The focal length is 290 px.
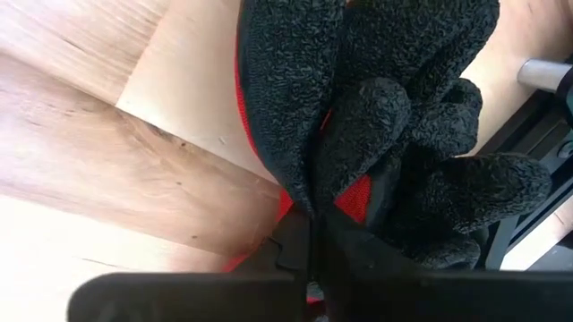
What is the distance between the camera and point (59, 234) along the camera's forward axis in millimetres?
116

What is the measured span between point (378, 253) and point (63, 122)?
0.11 m

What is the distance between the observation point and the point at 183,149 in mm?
113

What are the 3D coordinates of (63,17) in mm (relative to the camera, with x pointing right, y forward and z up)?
(-63, 82, 42)

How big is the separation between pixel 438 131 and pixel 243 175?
7.8 centimetres

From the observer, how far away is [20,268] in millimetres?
118

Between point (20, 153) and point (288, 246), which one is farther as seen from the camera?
point (20, 153)

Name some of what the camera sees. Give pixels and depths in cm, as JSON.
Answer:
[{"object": "black-and-red gloves", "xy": [385, 116], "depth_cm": 7.8}]

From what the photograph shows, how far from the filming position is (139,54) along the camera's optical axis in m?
0.09

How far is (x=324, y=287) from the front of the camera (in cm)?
9.0

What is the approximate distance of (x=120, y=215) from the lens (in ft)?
0.39

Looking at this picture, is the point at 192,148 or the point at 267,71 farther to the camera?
the point at 192,148

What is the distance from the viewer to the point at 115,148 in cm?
10.6

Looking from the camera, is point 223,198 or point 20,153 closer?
point 20,153

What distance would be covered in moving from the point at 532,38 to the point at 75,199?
21.3cm

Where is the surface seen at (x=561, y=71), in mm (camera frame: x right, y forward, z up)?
(125, 130, 41)

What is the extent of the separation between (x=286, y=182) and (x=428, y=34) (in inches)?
2.33

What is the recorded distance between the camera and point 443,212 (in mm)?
106
